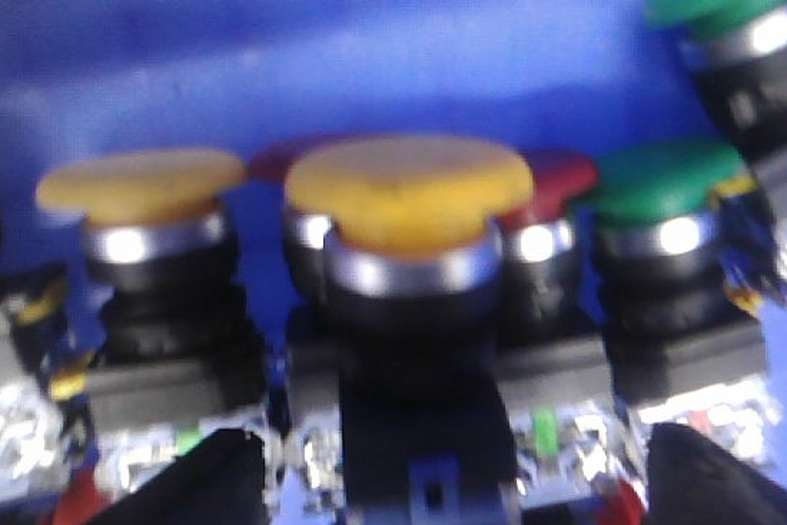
Out of the yellow button at x=408, y=196 and the red button at x=567, y=175, which one is the farther away?
Probably the red button.
